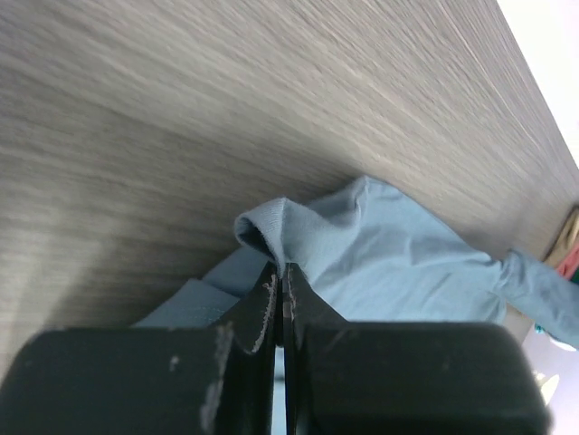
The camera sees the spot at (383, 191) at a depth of 26.7 cm.
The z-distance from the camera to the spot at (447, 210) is 35.0 cm.
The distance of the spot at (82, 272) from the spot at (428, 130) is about 25.6 cm.
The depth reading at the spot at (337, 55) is 20.2 cm.
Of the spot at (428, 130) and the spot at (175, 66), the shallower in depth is the spot at (175, 66).
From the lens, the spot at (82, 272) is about 16.1 cm away.
